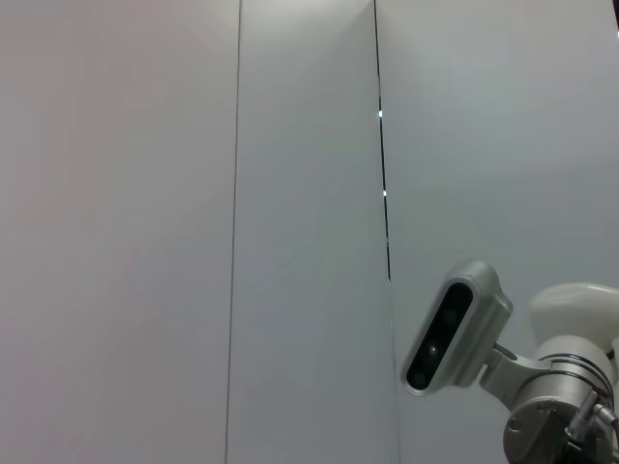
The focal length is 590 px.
1. Going by depth from the camera, is point (514,262) the nearer one relative to the grey panelled wall at (146,193)?
Nope
2. Ranking point (142,162) and point (283,333) by distance from the camera, which comes out farther?
Point (283,333)
3. What distance separates point (31,73) from the camera? (in cm)
48.5 cm
4. Estimate, in the real 3D scene, the distance from the grey panelled wall at (146,193) to point (283,333). (in cm)
25.3 cm
